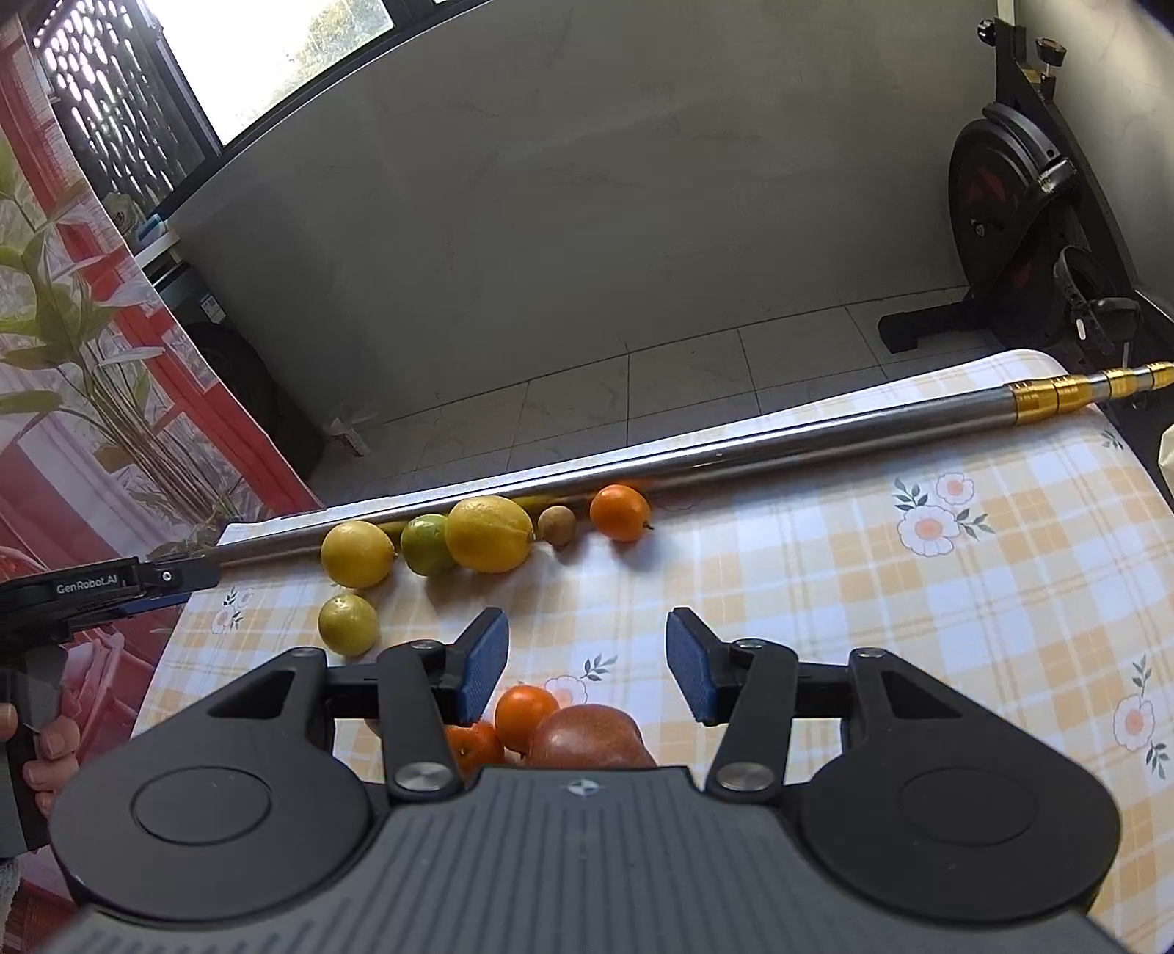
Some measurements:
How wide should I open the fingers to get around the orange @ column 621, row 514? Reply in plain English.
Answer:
The width of the orange @ column 621, row 514 is 3.6 cm.
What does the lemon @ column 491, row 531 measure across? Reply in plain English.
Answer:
A gripper closing on the lemon @ column 491, row 531 needs an opening of about 6.1 cm.
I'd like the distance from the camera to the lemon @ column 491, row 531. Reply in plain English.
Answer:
The lemon @ column 491, row 531 appears at a camera distance of 36.1 cm.
